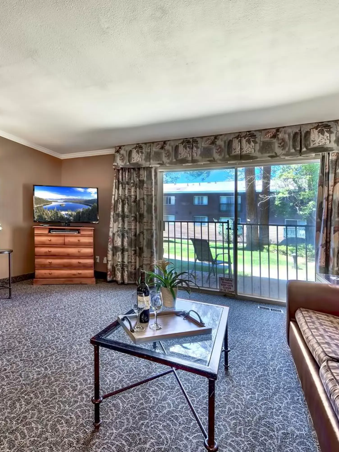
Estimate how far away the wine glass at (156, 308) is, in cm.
159.1
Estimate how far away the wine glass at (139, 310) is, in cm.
148.6
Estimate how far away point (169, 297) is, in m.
1.767
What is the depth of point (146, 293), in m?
1.502
